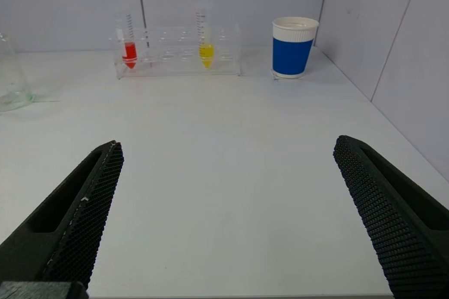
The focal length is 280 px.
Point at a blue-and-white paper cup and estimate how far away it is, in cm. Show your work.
Pixel: (293, 31)
Endpoints: (273, 47), (311, 47)
Span in pixels = 311 - 273 = 38 px
Real span ~ 6.2 cm
Distance from the camera = focal length * real span / span in pixels = 280 * 6.2 / 38 = 45.7 cm
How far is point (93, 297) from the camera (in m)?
0.209
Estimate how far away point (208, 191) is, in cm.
29.3
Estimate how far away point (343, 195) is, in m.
0.284
